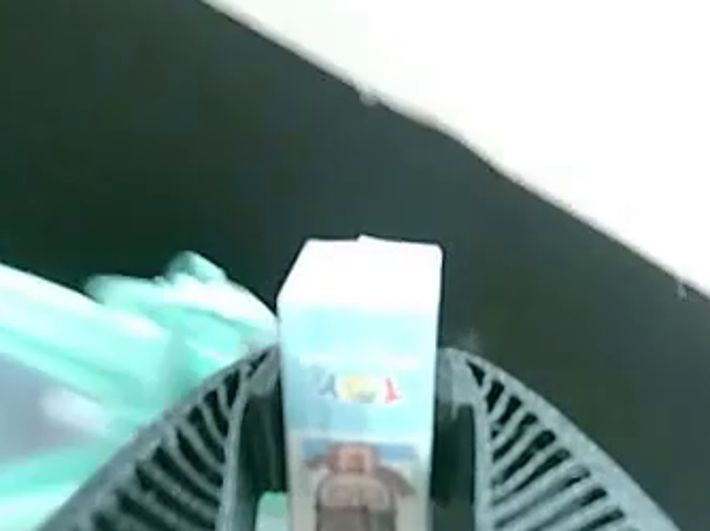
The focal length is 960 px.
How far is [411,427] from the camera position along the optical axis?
4.86 inches

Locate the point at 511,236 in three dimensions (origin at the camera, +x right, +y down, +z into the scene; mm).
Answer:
(73, -13, 443)

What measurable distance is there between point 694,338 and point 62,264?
10.74 inches

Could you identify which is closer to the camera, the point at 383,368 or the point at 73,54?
the point at 383,368

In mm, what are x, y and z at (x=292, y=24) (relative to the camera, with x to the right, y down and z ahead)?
(-37, -142, 564)

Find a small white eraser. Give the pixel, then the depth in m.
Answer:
(356, 510), 0.129 m

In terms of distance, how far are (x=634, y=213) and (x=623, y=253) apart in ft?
0.096

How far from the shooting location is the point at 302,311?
0.120 m

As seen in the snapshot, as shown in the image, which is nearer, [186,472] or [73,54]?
[186,472]

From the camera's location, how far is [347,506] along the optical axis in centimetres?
12.9

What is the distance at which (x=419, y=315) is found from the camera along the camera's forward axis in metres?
0.118

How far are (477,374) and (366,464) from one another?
0.79 inches

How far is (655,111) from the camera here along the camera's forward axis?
430 millimetres

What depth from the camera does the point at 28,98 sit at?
47.5 centimetres

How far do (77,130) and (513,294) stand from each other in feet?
0.719

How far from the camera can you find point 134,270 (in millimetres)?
413

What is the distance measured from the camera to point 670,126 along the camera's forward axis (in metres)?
0.429
